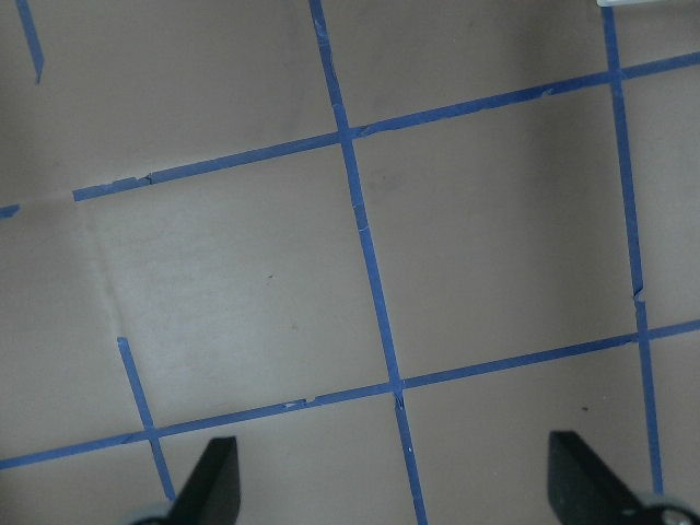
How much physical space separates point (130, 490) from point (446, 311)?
1.201ft

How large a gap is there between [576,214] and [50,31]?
1.595ft

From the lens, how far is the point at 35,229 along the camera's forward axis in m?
0.463

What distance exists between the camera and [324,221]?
46.1cm

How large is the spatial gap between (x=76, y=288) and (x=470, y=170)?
0.379 m

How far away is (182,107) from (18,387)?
316 millimetres

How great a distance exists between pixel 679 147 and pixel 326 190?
0.315 m

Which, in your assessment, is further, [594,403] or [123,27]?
[594,403]

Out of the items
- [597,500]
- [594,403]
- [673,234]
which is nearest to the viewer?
[597,500]

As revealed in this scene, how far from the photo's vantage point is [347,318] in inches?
18.85

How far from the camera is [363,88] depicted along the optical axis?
0.439 meters

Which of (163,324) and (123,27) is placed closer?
(123,27)

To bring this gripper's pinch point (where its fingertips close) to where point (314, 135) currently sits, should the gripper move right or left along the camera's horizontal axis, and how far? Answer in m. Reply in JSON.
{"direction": "left", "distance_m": 0.045}

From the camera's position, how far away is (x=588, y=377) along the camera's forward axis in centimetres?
48.9

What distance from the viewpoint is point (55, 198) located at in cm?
45.8

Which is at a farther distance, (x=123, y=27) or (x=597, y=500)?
(x=123, y=27)

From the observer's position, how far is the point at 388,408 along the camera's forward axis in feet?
1.627

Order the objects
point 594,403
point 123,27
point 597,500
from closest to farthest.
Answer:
point 597,500 < point 123,27 < point 594,403

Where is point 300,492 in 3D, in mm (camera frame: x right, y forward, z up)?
(-53, 514, -233)

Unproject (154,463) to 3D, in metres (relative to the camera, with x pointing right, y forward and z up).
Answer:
(-0.198, 0.508, -0.201)

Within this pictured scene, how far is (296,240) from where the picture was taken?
465mm

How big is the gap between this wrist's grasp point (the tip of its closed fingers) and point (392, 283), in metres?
0.315

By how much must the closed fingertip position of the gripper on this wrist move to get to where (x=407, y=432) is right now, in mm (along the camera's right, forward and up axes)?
(42, 340, -110)

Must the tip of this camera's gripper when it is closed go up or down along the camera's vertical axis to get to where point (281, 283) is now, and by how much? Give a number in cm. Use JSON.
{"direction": "up", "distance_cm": 3.8}

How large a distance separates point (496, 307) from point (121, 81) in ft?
1.280

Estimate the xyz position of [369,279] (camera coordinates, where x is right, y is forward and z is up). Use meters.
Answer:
(0.016, 0.472, -0.016)

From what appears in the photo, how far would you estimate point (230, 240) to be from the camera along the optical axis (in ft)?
1.526
